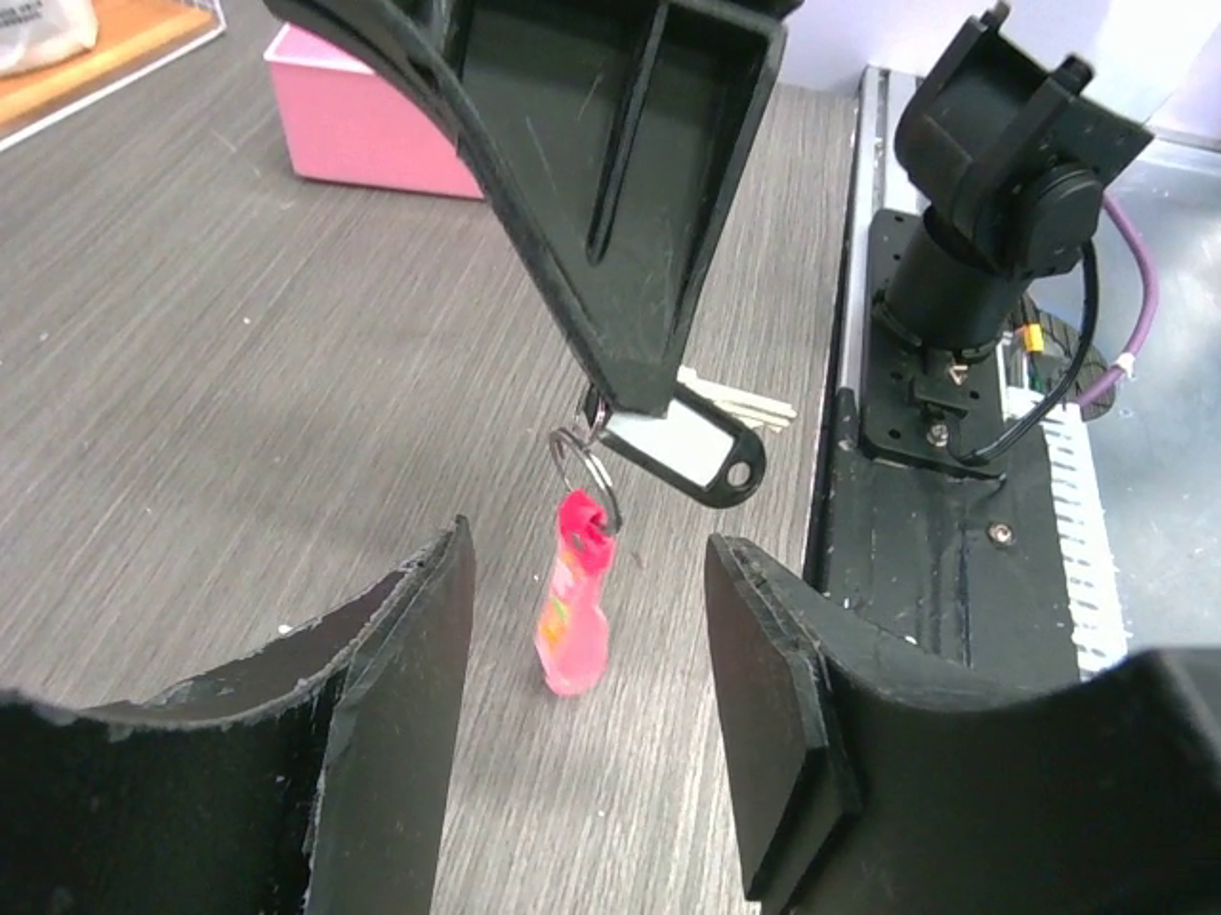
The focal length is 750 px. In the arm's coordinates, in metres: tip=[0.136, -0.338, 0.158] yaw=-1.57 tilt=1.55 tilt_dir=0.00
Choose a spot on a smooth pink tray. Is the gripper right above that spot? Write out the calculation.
Smooth pink tray: at (353, 132)
Spot straight below the gripper: (569, 769)
Offset right in the image ≈ -0.132 m
Offset up in the image ≈ 0.323 m
Image right, in the arm's axes = (cos(yaw), sin(yaw)) = (cos(-1.57), sin(-1.57)) = (0.001, -1.000)
Image up, in the arm's axes = (-sin(yaw), cos(yaw)) = (1.000, 0.001)
Move = offset right × image right + offset up × image up = -0.132 × (0.001, -1.000) + 0.323 × (1.000, 0.001) = (0.323, 0.132) m
New position = tip + move = (0.136, -0.338) + (0.323, 0.132) = (0.459, -0.206) m
Length of the move = √(0.323² + 0.132²) = 0.349 m
Lined up (within 0.02 m)? 0.349 ≥ 0.02, so no
